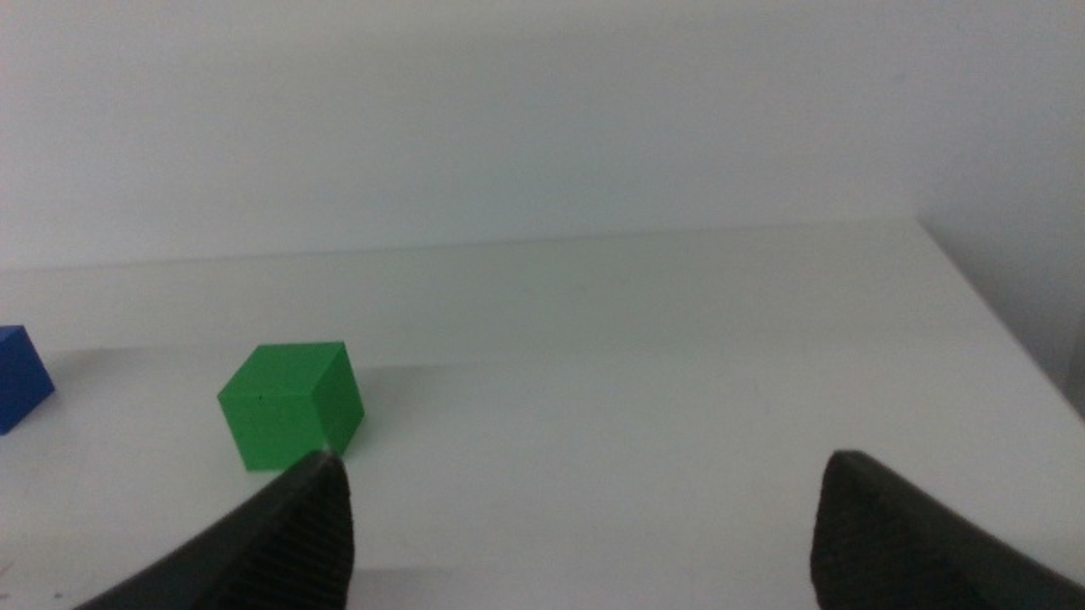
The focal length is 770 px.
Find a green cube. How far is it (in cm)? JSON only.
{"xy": [289, 397], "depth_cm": 38.1}
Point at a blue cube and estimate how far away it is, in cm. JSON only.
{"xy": [24, 378], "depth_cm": 46.9}
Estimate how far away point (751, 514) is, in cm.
35.0
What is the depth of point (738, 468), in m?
0.376
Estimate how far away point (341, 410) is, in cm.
41.1
